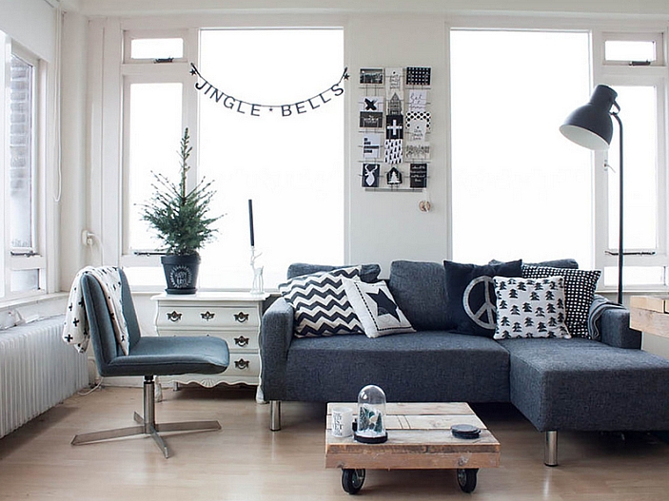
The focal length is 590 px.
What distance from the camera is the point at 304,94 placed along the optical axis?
13.4 feet

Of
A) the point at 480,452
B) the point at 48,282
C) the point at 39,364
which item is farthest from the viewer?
the point at 48,282

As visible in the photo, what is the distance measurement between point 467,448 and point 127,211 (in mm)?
2868

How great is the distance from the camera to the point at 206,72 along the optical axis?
4.07m

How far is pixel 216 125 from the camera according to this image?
409cm

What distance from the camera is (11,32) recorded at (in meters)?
3.30

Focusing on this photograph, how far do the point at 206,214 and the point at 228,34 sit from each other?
1251 millimetres

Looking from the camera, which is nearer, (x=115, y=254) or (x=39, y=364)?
(x=39, y=364)

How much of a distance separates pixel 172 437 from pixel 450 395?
4.63ft

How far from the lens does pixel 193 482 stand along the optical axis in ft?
7.96

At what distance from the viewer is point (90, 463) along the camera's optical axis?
2.64 m

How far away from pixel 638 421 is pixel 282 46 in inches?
123

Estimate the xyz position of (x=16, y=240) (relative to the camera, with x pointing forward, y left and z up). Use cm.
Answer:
(354, 190, 6)

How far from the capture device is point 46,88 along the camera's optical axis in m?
3.77

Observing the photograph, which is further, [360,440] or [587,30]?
[587,30]

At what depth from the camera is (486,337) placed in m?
3.32

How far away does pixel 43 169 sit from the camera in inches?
147

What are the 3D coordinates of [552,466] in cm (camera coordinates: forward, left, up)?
(261, -96, -95)

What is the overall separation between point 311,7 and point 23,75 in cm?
185

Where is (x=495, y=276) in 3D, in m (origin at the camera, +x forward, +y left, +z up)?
(3.47, -0.94, -0.15)

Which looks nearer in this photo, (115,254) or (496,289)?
(496,289)

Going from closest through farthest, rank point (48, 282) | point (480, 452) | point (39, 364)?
1. point (480, 452)
2. point (39, 364)
3. point (48, 282)

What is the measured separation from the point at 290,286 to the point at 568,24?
2.60 metres
